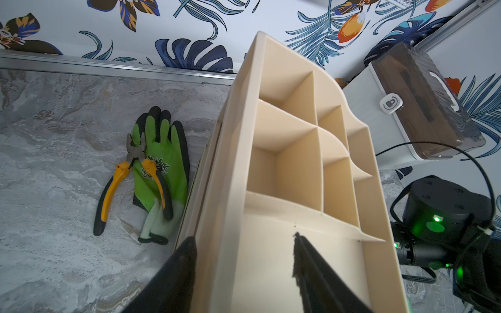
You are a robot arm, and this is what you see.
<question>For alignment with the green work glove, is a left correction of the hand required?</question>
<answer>yes</answer>
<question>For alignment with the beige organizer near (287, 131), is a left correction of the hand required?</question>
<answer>no</answer>
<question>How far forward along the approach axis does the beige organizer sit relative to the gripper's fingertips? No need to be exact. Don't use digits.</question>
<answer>six centimetres</answer>
